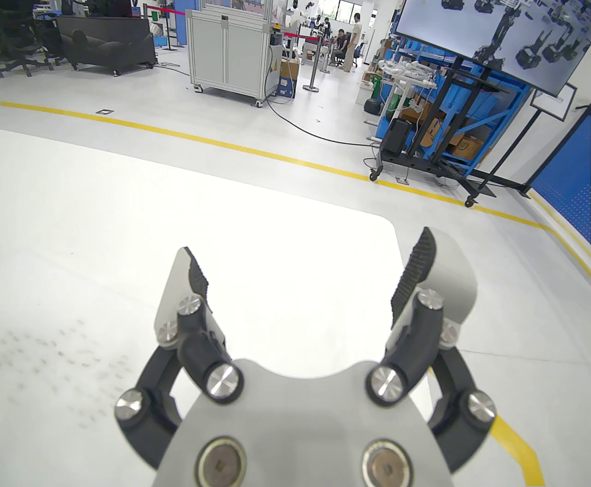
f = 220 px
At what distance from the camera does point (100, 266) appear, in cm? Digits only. 26.5
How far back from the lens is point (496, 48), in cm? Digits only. 137.0
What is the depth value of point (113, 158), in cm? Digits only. 41.8
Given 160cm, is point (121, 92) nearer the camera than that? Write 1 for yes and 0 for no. 0
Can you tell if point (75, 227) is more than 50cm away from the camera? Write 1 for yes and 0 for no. 0
